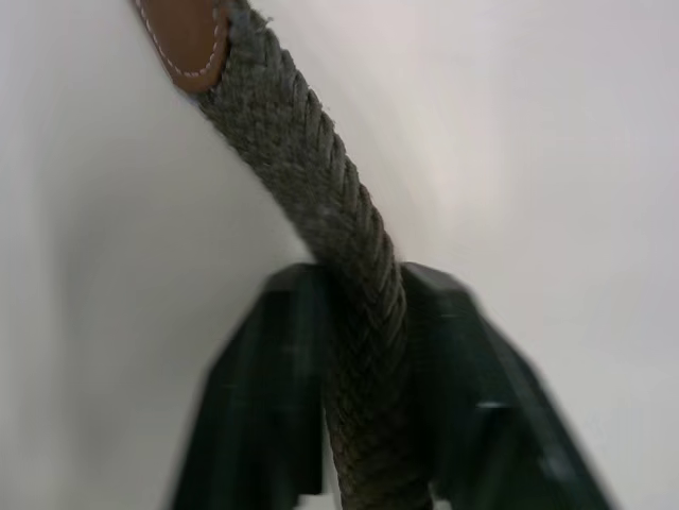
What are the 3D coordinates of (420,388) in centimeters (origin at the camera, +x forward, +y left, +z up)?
(7.2, -1.4, -2.3)

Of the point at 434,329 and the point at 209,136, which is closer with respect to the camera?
the point at 434,329

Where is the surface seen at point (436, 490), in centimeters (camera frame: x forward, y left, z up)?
(6.7, -1.6, -3.8)

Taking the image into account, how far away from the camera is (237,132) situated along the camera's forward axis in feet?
0.270

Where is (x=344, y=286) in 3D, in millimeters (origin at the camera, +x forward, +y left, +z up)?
(78, -1, -6)

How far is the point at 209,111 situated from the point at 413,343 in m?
0.060

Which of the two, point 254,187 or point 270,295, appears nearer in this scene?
point 270,295

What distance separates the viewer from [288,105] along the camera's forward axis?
76mm

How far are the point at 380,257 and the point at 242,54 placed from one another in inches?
1.75

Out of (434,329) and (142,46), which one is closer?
(434,329)

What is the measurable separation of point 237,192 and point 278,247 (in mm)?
16

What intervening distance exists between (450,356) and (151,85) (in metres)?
0.087

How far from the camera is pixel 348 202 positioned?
0.258ft

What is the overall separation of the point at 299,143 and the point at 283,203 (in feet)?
0.045

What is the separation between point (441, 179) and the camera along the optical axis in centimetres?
10.0

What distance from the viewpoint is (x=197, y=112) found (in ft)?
0.312

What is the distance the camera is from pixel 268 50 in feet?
0.243

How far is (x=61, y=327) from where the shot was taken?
91 millimetres

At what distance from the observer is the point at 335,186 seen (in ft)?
0.256

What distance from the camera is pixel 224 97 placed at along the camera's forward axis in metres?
0.080

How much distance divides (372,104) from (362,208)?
3.3 cm
